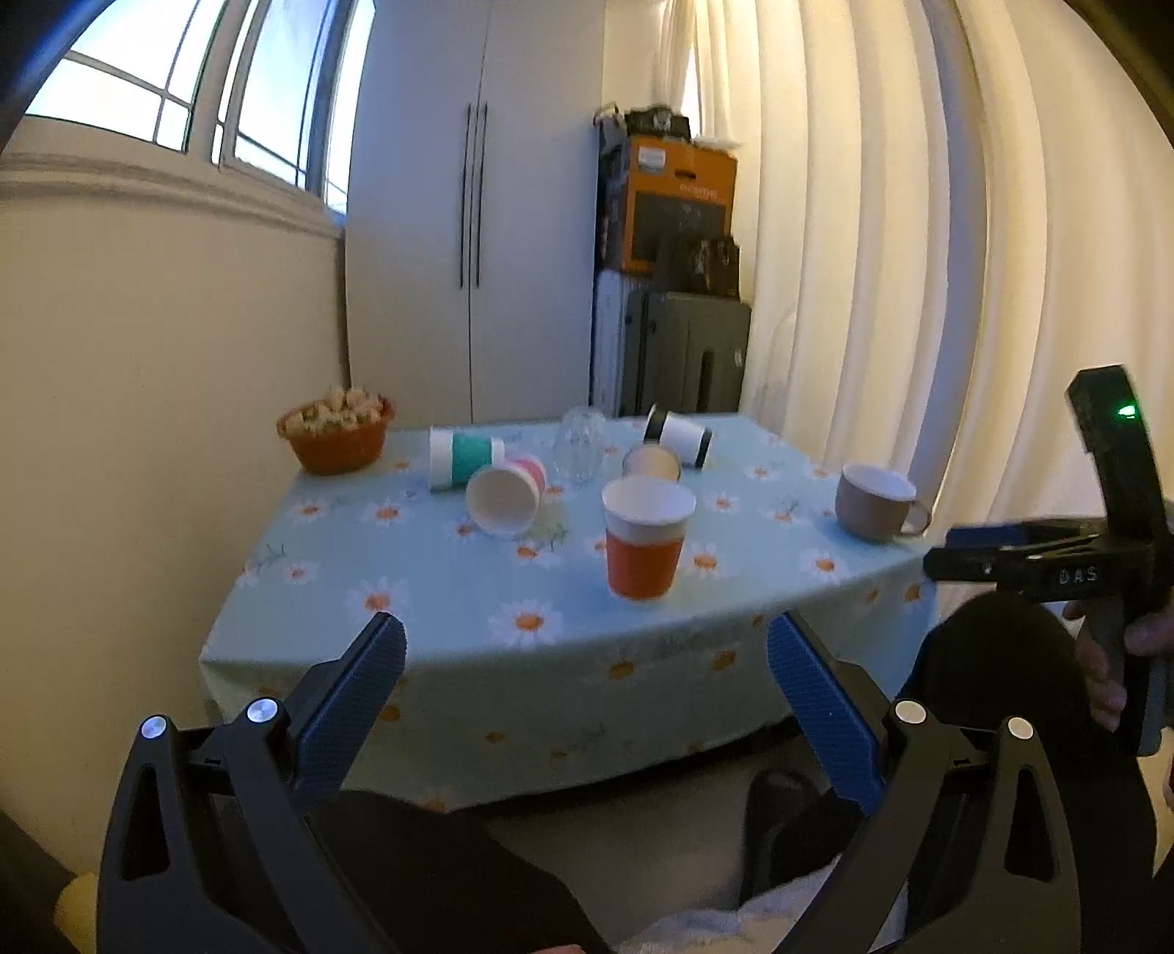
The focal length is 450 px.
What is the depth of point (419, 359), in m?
1.67
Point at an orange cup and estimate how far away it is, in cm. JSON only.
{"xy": [646, 511], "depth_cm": 33.2}
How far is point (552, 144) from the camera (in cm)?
139.9
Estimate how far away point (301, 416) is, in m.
0.53
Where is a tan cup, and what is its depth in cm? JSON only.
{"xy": [874, 498], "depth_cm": 42.8}
